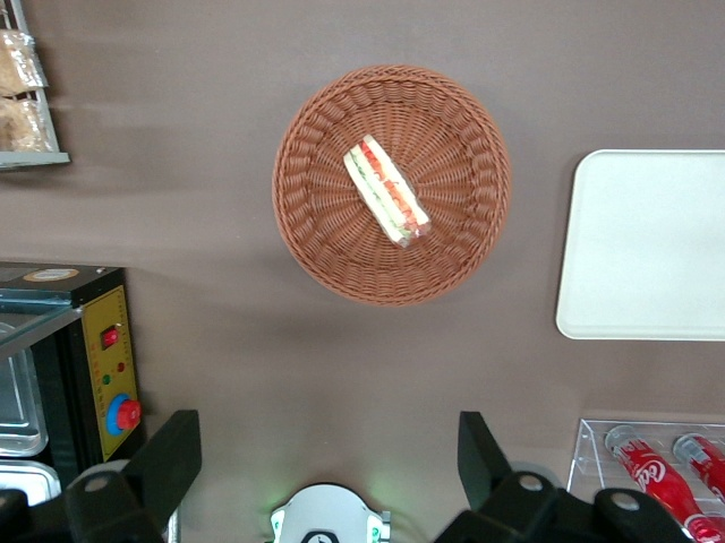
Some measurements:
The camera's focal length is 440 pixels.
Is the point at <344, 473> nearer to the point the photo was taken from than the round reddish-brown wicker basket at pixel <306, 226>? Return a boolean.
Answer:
False
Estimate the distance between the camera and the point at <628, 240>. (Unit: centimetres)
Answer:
60.0 cm.
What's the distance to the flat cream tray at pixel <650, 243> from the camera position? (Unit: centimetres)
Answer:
60.0 cm.
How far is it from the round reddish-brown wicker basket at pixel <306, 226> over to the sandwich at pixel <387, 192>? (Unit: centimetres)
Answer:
14.0 cm.
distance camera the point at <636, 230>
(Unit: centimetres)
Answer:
59.5 cm.
